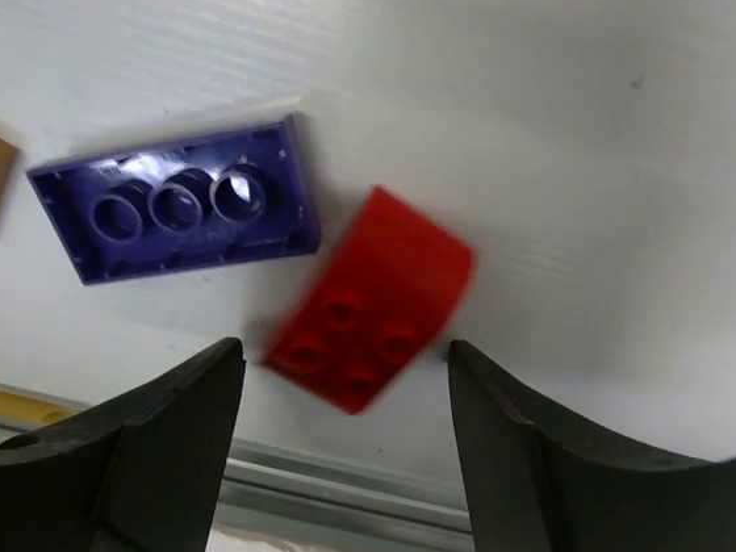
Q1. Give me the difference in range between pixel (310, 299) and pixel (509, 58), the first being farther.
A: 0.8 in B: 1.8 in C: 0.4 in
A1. A

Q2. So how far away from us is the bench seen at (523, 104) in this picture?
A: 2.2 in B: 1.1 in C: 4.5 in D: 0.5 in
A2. C

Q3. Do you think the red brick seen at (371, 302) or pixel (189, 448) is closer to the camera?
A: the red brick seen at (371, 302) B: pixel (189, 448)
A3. B

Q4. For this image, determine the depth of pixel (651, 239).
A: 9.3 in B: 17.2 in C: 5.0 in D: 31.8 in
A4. C

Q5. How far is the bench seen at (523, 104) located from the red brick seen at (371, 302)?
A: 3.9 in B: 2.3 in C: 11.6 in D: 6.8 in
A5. B

